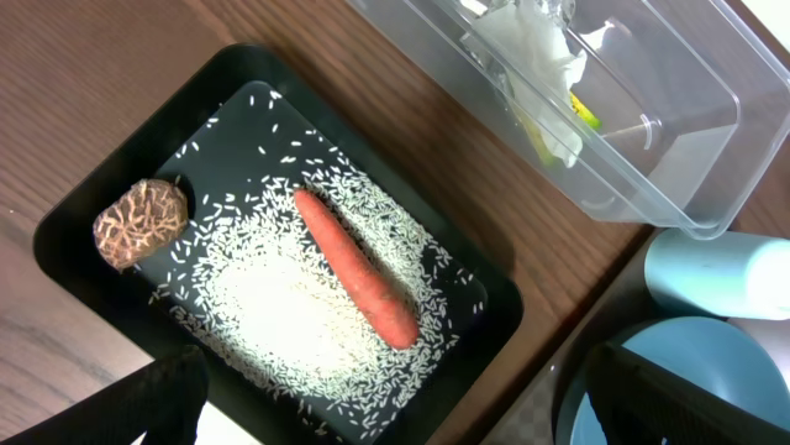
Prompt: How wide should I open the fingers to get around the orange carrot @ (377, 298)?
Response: ~2.3 cm

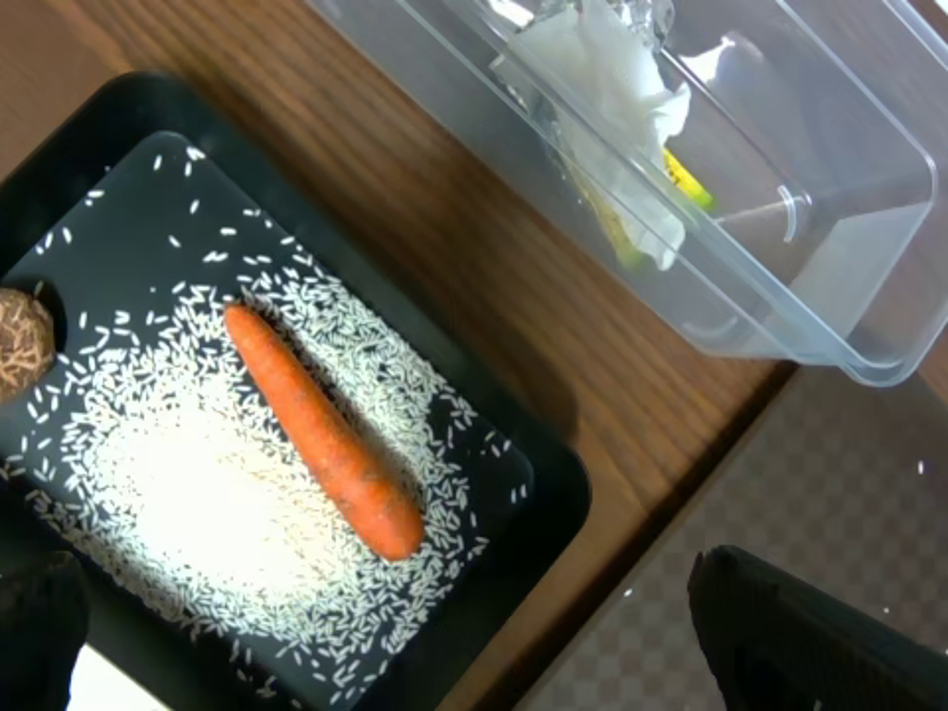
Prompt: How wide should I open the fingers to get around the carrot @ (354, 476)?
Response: ~2.4 cm

